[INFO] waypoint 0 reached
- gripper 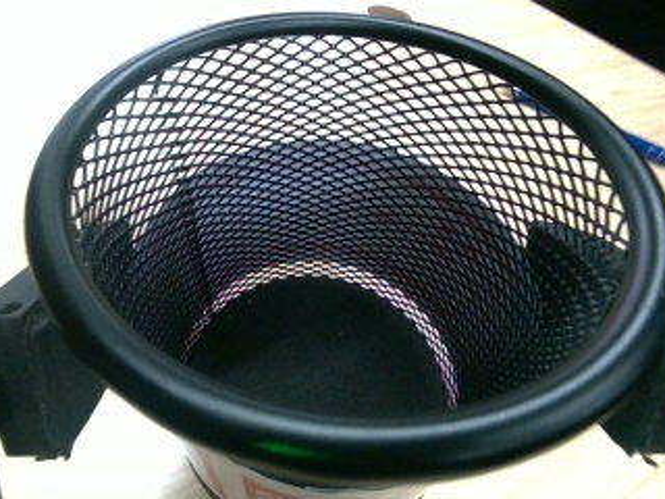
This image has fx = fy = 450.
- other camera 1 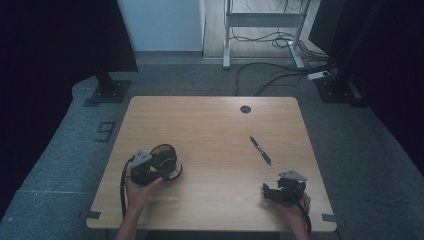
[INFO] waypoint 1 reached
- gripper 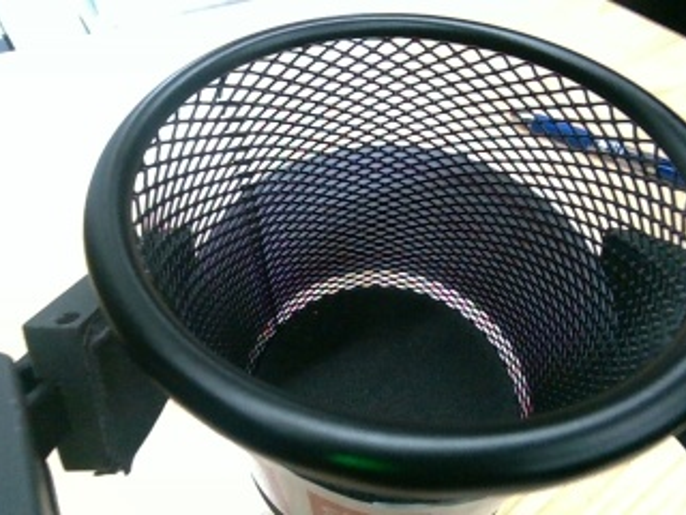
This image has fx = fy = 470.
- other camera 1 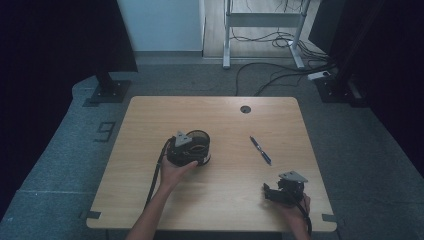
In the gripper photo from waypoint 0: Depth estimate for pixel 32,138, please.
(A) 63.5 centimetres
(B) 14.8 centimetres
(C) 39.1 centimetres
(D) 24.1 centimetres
D
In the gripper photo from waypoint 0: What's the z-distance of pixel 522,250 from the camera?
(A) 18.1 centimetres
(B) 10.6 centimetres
B
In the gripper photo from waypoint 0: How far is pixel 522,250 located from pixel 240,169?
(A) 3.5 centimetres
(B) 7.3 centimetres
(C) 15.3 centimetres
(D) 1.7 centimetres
B
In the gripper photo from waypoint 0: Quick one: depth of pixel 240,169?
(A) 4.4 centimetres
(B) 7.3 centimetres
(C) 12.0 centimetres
C
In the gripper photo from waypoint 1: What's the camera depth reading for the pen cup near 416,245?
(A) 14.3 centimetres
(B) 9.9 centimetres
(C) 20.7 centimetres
A
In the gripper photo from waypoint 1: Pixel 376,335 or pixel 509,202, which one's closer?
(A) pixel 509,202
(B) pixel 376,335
A
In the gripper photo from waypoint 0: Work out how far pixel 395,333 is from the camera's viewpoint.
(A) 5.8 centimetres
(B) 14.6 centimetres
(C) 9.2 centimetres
B
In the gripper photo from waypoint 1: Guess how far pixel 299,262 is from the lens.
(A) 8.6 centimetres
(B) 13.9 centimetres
B
